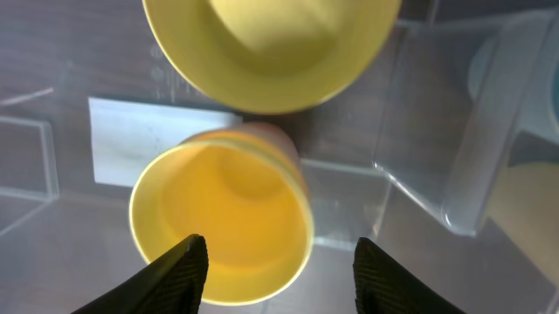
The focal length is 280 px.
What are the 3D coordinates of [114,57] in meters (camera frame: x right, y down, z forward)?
(-0.119, -0.073, 0.206)

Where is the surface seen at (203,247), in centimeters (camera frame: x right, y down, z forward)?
(-2.6, 3.2, 9.9)

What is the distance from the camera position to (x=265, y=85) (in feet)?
0.515

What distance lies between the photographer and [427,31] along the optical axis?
7.30 inches

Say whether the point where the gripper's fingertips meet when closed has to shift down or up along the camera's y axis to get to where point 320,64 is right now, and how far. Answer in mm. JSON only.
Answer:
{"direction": "up", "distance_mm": 89}

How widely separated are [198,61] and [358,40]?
8.4 cm

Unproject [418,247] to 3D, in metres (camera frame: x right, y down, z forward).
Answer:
(0.117, 0.075, 0.232)

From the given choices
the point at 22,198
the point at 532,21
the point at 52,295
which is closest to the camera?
the point at 532,21

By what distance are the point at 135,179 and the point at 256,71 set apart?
0.143m

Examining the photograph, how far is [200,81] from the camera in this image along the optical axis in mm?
140

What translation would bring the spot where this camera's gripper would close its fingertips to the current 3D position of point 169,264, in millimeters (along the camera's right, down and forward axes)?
(-29, -6, -19)

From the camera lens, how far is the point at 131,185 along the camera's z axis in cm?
23.7

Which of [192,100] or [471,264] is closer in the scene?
[192,100]

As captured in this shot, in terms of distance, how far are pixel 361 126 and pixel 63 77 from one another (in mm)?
229

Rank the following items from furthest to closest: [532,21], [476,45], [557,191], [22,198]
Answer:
[22,198] → [557,191] → [476,45] → [532,21]

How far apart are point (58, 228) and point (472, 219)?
1.045ft

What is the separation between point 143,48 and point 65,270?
9.04 inches

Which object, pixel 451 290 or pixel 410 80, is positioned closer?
pixel 410 80

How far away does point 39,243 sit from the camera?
0.872 feet

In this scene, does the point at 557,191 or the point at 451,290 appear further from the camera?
the point at 451,290

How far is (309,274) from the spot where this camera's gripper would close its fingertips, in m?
0.171

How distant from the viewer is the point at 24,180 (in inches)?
9.69

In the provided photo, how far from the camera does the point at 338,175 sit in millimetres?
219

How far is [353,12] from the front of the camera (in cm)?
15.8

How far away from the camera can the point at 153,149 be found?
22.5 centimetres

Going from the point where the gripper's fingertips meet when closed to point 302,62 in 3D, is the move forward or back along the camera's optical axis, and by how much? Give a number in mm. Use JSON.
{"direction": "forward", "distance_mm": 73}

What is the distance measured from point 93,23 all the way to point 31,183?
0.152 metres
